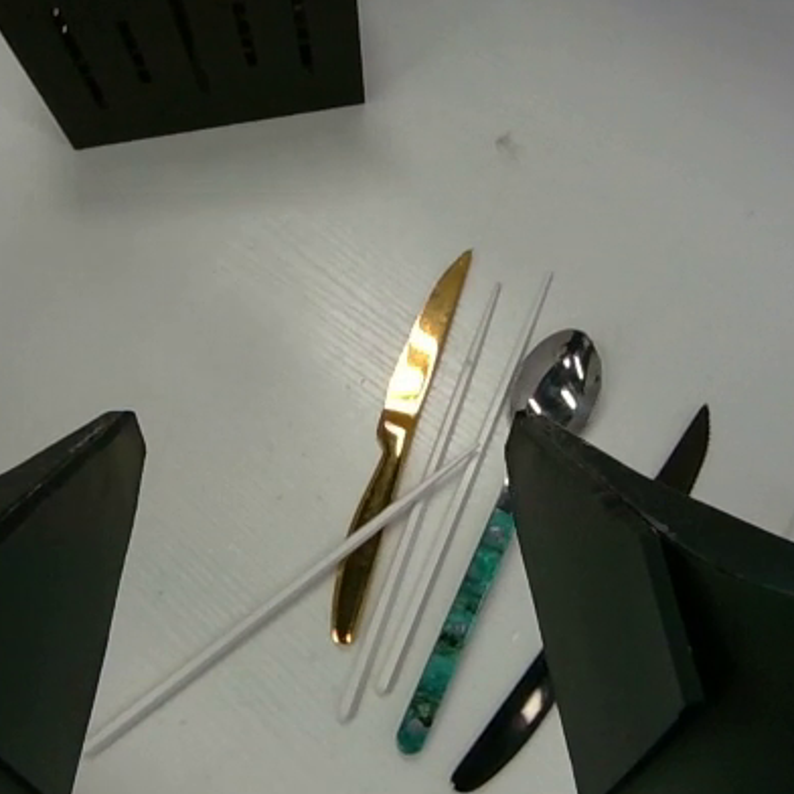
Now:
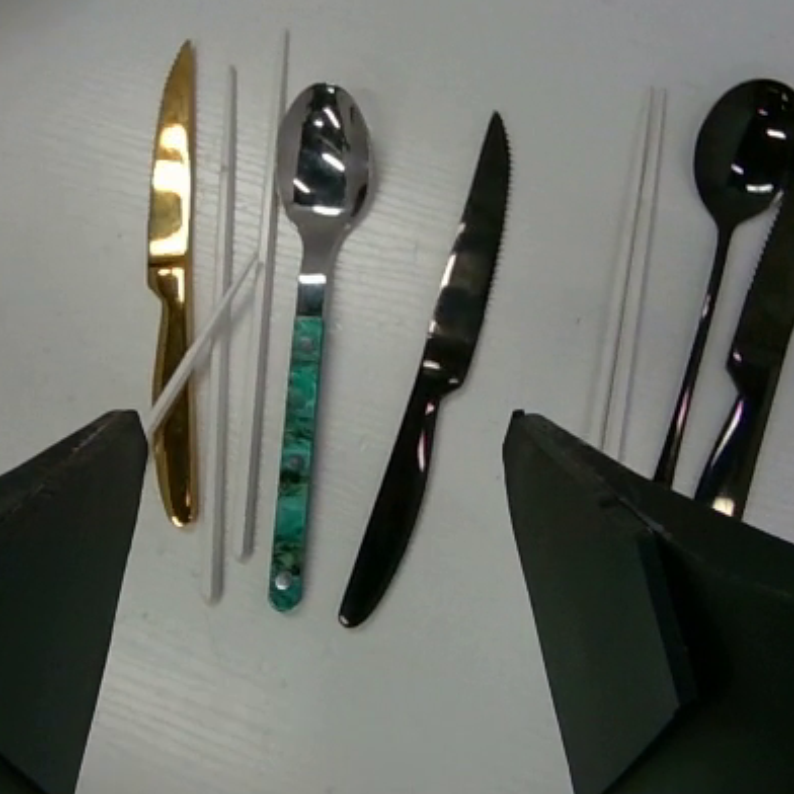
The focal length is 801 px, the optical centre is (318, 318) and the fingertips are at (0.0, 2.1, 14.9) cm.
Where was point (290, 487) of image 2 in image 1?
[445, 648]
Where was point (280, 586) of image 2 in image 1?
[409, 730]
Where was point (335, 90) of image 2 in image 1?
[589, 342]
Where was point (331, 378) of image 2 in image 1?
[506, 570]
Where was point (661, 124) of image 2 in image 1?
out of view
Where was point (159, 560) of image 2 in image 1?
[308, 664]
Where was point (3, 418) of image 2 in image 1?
[215, 491]
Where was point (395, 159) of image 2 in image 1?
[612, 410]
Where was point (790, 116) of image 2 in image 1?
out of view
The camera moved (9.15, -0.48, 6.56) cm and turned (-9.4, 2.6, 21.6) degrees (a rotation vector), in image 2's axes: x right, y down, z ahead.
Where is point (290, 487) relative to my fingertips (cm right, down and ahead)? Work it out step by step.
Same point in image 1: (445, 648)
Lens distortion: small
Without the rotation = (445, 648) rotated by (9.4, -2.6, -21.6) degrees = (486, 445)
Parallax in x = 486 - 290 = 196 px
Pixels from centre = 486 - 318 = 168 px
Depth = (focal length × move right - pixels from centre × move ahead) / parallax = (801 × 9.15 - 168 × 6.56) / 196 = (7329.15 - 1102.08) / 196 = 6227.07 / 196 = 31.8 cm
Right of the camera = (x - centre x) × depth / focal length = (290 - 318) × 31.8 / 801 = -1.1 cm
Down from the camera = (y - centre y) × depth / focal length = (487 - 318) × 31.8 / 801 = 6.7 cm
Offset = (right, down, depth) - fingertips = (-1.1, 6.7, 31.8) - (0.0, 2.1, 14.9) = (-1.1, 4.6, 16.9) cm
Between the fingers? no
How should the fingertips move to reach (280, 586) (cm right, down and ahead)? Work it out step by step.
Same point in image 1: (409, 730)
Lens distortion: small
Without the rotation = (409, 730) rotated by (9.4, -2.6, -21.6) degrees = (480, 526)
Parallax in x = 480 - 280 = 200 px
Pixels from centre = 480 - 318 = 162 px
Depth = (focal length × move right - pixels from centre × move ahead) / parallax = (801 × 9.15 - 162 × 6.56) / 200 = (7329.15 - 1062.72) / 200 = 6266.43 / 200 = 31.3 cm
Right of the camera = (x - centre x) × depth / focal length = (280 - 318) × 31.3 / 801 = -1.5 cm
Down from the camera = (y - centre y) × depth / focal length = (586 - 318) × 31.3 / 801 = 10.5 cm
Offset = (right, down, depth) - fingertips = (-1.5, 10.5, 31.3) - (0.0, 2.1, 14.9) = (-1.5, 8.4, 16.4) cm
Between the fingers? no
